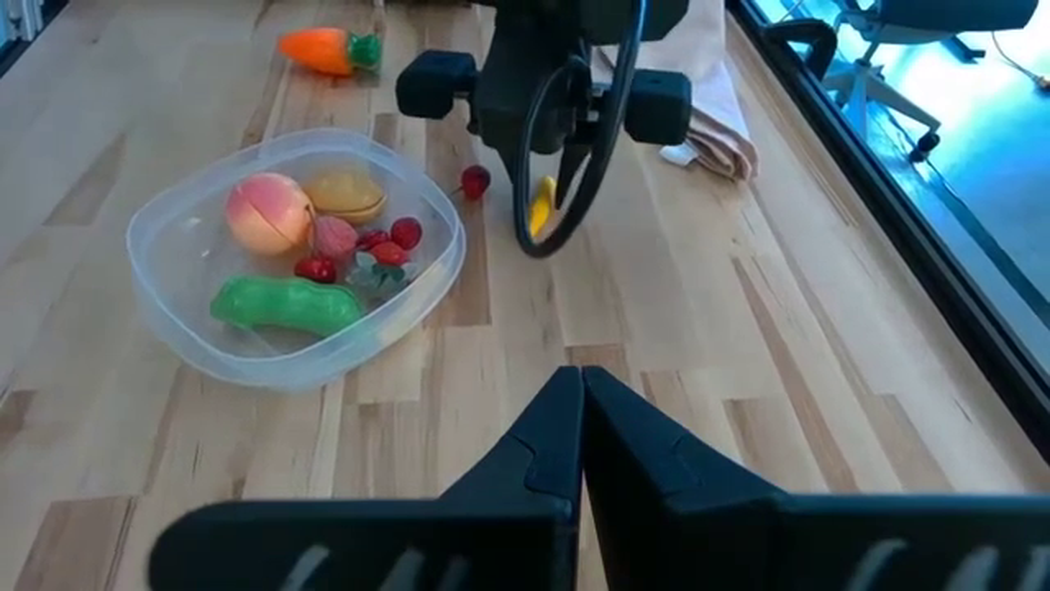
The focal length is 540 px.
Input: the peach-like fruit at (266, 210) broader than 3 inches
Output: no
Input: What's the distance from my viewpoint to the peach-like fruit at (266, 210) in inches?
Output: 12.4 inches
